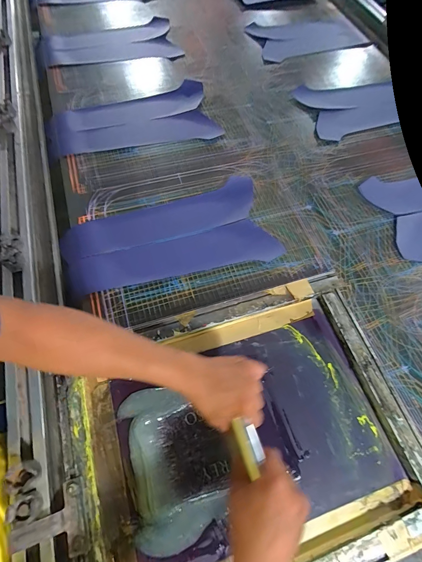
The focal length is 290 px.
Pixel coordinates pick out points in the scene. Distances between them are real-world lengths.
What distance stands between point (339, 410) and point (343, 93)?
922 mm

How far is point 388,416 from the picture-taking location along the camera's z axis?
474 mm

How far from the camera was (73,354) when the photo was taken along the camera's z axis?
32.8cm

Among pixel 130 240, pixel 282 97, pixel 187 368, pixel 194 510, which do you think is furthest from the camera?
pixel 282 97

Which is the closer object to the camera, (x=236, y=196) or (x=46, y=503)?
(x=46, y=503)

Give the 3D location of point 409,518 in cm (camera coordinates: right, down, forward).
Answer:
(28.5, 34.0, 41.7)

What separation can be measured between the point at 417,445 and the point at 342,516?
15.9 centimetres

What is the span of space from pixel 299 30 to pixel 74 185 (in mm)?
1008

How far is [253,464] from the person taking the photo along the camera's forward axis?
1.178 ft

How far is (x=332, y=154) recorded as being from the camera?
0.78 m

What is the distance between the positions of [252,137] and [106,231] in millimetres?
472

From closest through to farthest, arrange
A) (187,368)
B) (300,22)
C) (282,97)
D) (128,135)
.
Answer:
1. (187,368)
2. (128,135)
3. (282,97)
4. (300,22)

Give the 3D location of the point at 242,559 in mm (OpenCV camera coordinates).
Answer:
(32, 277, 288)

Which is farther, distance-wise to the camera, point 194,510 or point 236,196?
point 236,196

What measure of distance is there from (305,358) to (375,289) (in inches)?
8.77

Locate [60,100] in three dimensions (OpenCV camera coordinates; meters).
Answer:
(-0.447, -0.536, 0.862)

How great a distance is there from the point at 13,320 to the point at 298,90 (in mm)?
980

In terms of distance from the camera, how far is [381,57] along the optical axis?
3.358ft

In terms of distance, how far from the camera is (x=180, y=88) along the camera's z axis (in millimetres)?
869

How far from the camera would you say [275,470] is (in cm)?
34.5

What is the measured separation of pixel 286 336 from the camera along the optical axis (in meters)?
0.55

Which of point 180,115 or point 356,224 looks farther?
point 180,115

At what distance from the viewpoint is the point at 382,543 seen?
0.40 m
